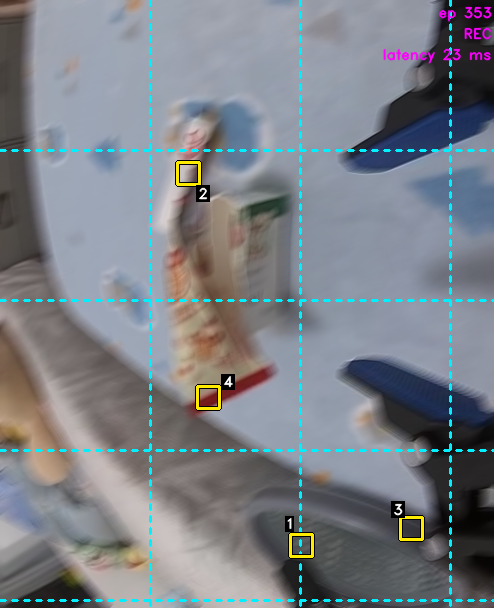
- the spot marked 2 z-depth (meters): 0.208
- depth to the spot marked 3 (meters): 0.208
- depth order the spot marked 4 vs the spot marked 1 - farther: spot marked 1
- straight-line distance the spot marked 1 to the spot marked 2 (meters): 0.465
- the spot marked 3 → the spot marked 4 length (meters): 0.193
